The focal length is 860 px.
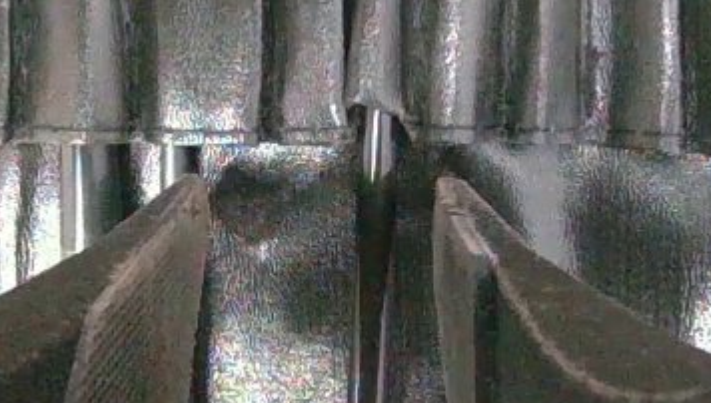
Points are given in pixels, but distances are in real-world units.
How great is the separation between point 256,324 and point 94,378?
0.251 ft

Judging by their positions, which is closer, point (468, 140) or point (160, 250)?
point (160, 250)

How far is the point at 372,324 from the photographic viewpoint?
0.497 ft

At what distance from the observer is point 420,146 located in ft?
0.48

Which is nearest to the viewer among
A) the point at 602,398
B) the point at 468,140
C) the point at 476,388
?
the point at 602,398

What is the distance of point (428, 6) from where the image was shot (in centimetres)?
14.1

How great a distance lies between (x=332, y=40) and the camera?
145 mm

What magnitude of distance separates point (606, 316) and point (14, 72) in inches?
4.57

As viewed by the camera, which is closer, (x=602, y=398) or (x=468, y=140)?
(x=602, y=398)

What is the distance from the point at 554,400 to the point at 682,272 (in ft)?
0.32

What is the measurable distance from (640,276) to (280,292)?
0.06 metres

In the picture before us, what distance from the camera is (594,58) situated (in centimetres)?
13.9

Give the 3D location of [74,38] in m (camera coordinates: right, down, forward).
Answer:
(-0.051, -0.029, 0.153)

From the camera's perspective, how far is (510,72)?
141mm

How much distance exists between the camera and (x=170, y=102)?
0.495ft

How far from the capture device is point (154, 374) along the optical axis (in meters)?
0.10

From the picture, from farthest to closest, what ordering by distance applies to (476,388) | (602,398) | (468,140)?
(468,140)
(476,388)
(602,398)

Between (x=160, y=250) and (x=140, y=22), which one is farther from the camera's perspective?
(x=140, y=22)

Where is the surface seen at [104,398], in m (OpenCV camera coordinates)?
(-0.023, 0.018, 0.083)

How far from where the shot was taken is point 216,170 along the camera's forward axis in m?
0.15

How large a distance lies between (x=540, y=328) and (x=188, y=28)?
3.59 inches

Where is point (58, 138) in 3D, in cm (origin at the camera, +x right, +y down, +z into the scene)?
(-5.3, -1.2, 15.4)

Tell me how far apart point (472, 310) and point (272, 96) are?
0.07 meters
